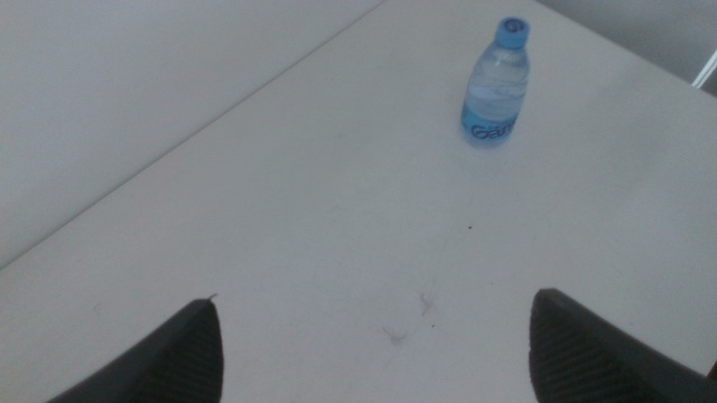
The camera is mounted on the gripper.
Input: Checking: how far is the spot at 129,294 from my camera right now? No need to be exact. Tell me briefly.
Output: 56 centimeters from the camera.
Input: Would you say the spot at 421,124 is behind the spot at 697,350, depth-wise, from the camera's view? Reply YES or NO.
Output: YES
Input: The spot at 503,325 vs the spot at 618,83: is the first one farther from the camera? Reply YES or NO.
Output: NO
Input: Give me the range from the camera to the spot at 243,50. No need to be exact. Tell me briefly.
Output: 64 centimeters, roughly.
